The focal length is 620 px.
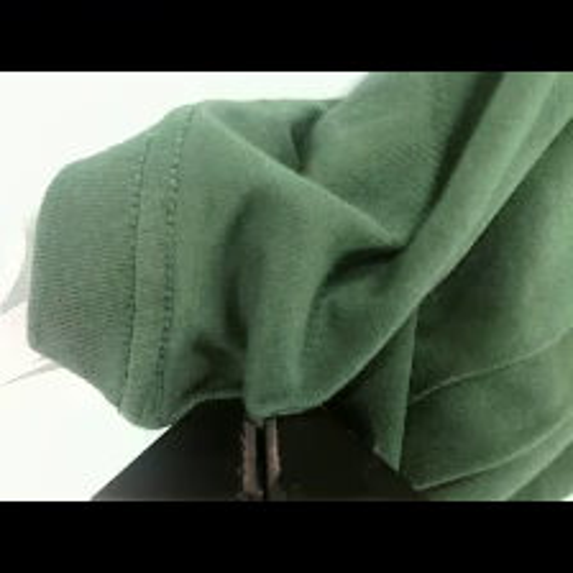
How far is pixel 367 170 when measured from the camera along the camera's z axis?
11.6 cm

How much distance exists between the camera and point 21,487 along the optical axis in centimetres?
15.3

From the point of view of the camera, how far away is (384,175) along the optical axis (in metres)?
0.116

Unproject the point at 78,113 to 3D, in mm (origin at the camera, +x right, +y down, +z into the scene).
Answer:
(-42, -40, 135)

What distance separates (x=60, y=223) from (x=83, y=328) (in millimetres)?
19

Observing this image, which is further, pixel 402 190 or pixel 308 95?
pixel 308 95

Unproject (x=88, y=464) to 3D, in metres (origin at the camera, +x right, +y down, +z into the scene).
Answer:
(-0.047, 0.044, 0.160)

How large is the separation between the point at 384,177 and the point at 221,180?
0.032 meters

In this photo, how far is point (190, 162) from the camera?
108mm

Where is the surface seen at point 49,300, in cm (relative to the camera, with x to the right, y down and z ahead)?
(-3.8, 0.1, 10.8)

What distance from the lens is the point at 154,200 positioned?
106 millimetres

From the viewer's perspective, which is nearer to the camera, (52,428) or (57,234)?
(57,234)

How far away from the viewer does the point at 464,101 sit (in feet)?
0.384

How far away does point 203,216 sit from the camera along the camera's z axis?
0.108 m

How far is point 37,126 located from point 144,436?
8.4 cm

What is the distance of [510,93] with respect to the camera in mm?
116

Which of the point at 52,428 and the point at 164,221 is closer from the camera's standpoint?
the point at 164,221

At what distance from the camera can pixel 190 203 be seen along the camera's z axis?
107mm

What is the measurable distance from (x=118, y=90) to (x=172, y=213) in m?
0.048

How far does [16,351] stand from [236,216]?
69mm
